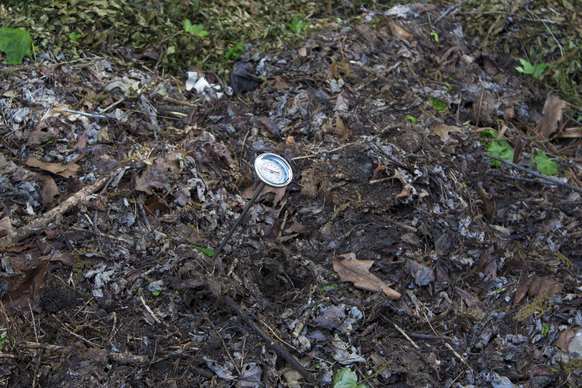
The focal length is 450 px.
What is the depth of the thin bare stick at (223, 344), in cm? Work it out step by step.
Edge pixels: (203, 310), (240, 373)
Physical size: about 38.1 cm
Size in pixels = sqrt((240 - 203)^2 + (373 - 310)^2) = 73 px
Depth = focal length * physical size / size in pixels = 450 * 38.1 / 73 = 234.9 cm
